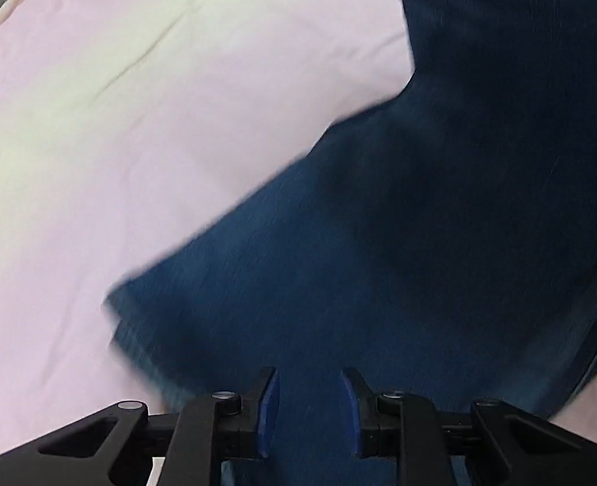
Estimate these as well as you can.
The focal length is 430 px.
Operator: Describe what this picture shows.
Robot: A dark blue piece of fabric, possibly a garment, lies on a pale pink and yellowish cloth, with the two black jaws of a gripper at the bottom edge.
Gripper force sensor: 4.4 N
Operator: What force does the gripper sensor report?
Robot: 4.4 N
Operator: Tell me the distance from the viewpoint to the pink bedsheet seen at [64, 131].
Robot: 40.7 cm
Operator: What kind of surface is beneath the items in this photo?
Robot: They are on a pale fabric surface with soft pink and yellowish tones.
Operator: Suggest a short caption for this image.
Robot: Gripper above dark blue fabric
